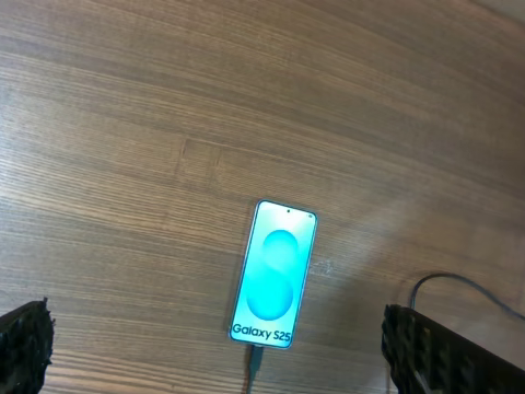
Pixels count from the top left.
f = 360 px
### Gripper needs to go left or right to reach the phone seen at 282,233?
right

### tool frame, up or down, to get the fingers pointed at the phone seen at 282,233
Down.

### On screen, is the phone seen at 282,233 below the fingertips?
Nope.

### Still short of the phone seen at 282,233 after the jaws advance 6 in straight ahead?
Yep.

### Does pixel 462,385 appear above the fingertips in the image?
Nope.

